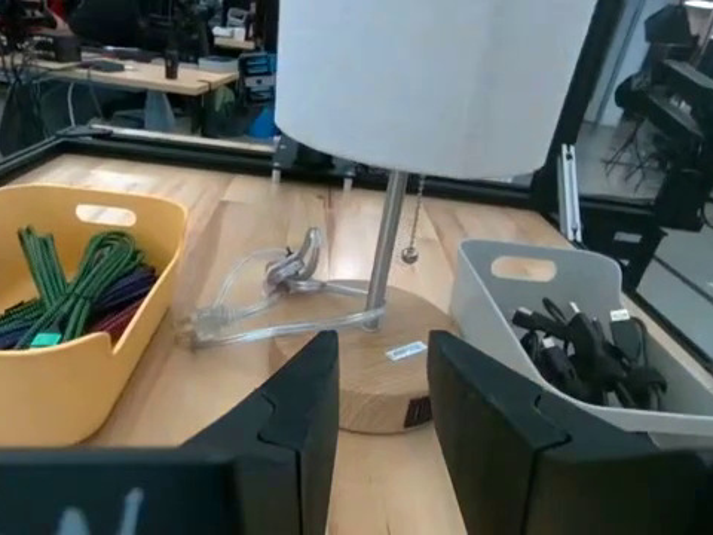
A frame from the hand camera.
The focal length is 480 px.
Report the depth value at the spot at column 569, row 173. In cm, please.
73.5 cm
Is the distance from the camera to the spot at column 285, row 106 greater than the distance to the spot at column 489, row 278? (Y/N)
N
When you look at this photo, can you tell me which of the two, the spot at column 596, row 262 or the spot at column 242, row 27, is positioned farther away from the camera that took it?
the spot at column 242, row 27
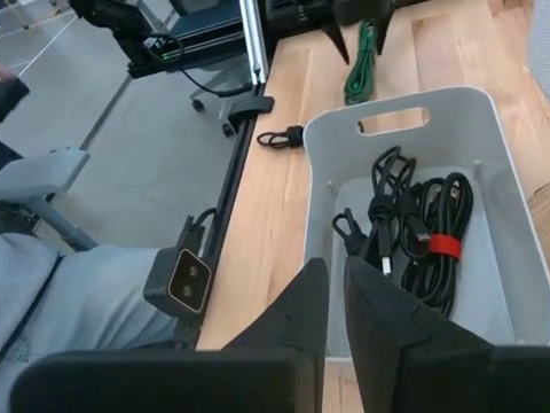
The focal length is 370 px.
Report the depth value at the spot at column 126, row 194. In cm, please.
194.6 cm
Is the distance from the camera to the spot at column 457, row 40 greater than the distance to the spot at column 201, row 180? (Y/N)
N
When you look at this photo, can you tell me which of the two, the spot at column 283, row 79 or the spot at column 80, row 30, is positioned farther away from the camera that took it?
the spot at column 80, row 30
